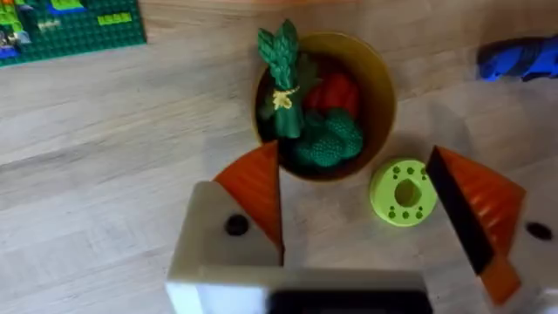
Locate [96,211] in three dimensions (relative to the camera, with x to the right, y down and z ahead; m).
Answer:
(-0.200, 0.057, 0.353)

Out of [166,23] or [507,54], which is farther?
[507,54]

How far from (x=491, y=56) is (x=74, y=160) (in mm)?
536

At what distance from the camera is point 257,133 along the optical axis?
11.79 inches

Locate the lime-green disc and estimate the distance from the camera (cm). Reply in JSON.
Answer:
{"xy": [404, 192], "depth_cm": 41.6}

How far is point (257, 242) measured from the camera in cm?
11.2

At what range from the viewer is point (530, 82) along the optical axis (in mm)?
455

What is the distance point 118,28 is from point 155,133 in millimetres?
121

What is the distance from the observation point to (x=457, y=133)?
1.424ft

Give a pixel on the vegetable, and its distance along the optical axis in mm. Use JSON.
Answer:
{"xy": [281, 83], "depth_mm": 293}

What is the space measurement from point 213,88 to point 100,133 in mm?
134

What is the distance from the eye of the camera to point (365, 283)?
0.286 ft

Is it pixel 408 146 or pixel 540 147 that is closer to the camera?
pixel 408 146

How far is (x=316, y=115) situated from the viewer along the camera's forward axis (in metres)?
0.32

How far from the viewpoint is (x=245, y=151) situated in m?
0.38

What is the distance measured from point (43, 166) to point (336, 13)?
0.38 meters

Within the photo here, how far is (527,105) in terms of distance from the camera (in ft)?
1.49

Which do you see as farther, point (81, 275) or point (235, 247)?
point (81, 275)

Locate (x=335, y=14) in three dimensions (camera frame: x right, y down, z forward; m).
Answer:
(0.074, -0.183, 0.399)
